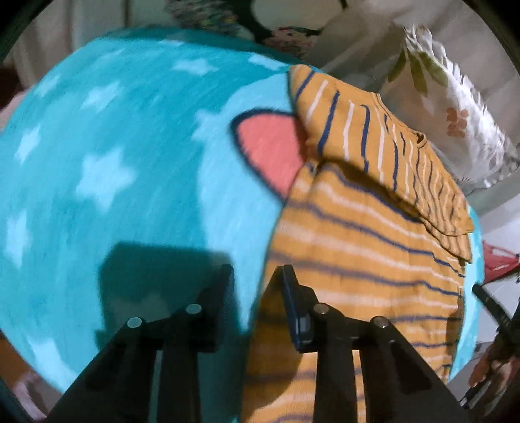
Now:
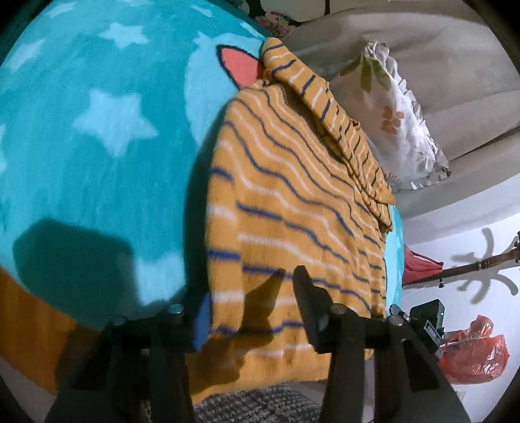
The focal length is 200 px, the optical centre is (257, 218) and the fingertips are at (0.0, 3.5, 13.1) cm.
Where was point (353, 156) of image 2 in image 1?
[430, 200]
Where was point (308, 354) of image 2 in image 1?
out of view
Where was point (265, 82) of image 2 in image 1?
[312, 166]
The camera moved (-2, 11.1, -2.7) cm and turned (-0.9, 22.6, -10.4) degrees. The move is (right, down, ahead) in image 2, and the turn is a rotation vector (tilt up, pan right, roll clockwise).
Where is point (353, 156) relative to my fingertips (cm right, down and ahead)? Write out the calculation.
Match in image 1: (430, 200)
Lens distortion: too large to triangulate
Estimated depth ≈ 29.2 cm
Right of the camera ≈ 15.8 cm
Down from the camera ≈ -10.3 cm
From the fingertips = (right, down, depth) - fingertips = (15.8, -10.3, 29.2) - (0.0, 3.5, 13.1) = (15.8, -13.8, 16.1) cm
If I closed now, would that point be between the fingertips? no
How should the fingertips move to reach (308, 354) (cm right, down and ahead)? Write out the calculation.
Match in image 1: out of view, so can't triangulate
Estimated depth ≈ 12.4 cm
Right of the camera ≈ 3.9 cm
Down from the camera ≈ 10.5 cm
From the fingertips = (right, down, depth) - fingertips = (3.9, 10.5, 12.4) - (0.0, 3.5, 13.1) = (3.9, 7.0, -0.7) cm
If I closed now, would that point be between the fingertips? no
